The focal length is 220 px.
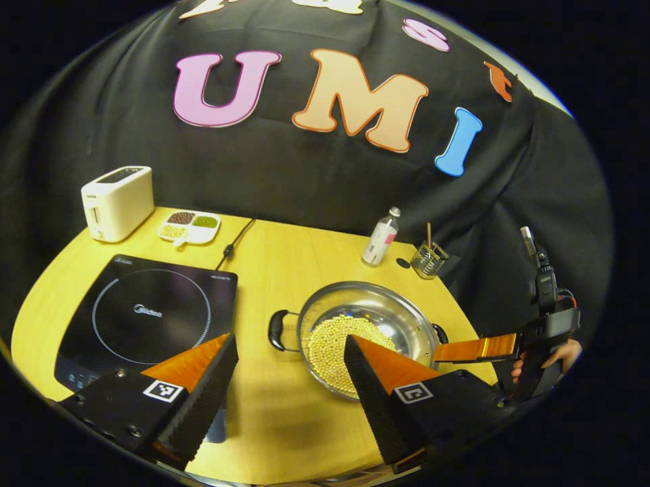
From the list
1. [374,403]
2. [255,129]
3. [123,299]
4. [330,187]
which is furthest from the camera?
[330,187]

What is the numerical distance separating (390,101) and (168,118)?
0.613 metres

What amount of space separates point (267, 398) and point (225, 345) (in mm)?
214

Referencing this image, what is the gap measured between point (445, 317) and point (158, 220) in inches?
34.13

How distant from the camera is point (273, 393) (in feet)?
0.774

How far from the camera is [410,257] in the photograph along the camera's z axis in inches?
29.42

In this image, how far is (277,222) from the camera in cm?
66.5

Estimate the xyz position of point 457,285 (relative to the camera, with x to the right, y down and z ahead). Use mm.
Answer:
(630, 211, 861)

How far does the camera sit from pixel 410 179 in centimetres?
63.0

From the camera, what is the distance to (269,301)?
0.400 metres

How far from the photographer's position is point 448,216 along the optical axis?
703 millimetres

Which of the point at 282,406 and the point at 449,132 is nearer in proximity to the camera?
the point at 282,406

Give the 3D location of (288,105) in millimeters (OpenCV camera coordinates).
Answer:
(-74, -395, 436)

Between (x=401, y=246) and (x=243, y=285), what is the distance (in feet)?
2.004

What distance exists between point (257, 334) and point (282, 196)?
438mm

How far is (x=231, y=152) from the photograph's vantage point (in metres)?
0.497

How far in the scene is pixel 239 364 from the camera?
262 mm

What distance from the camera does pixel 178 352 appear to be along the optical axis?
0.642ft

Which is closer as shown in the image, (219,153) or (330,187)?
(219,153)

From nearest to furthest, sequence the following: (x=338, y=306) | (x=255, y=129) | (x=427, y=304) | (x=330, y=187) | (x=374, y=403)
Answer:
(x=374, y=403) < (x=338, y=306) < (x=255, y=129) < (x=427, y=304) < (x=330, y=187)

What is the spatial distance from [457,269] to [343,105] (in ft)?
2.815

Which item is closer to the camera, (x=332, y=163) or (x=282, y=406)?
(x=282, y=406)

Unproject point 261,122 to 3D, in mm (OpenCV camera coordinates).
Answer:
(-148, -356, 455)
